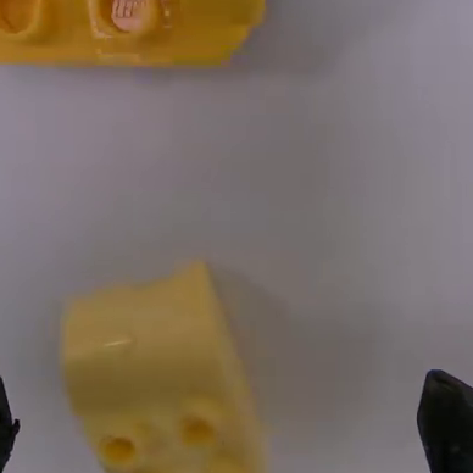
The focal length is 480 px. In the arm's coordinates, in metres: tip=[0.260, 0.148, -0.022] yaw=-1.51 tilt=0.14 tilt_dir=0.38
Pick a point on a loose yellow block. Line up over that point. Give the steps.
Loose yellow block: at (151, 355)
Where the gripper would land: (215, 401)
Error right in the picture: about -0.011 m
Error up in the picture: about 0.014 m
Picture right, in the arm's axes = (cos(yaw), sin(yaw)) = (cos(-1.51), sin(-1.51)) = (0.061, -0.998)
Picture up, in the arm's axes = (-sin(yaw), cos(yaw)) = (0.998, 0.061)
Move = error right * picture right + error up * picture up = -0.011 * (0.061, -0.998) + 0.014 * (0.998, 0.061) = (0.013, 0.012) m
Target = tip + move = (0.260, 0.148) + (0.013, 0.012) = (0.273, 0.160) m
Distance to move = sqrt(0.013^2 + 0.012^2) = 0.018 m
Lined up to begin with (within 0.02 m)? 0.018 < 0.02, so yes
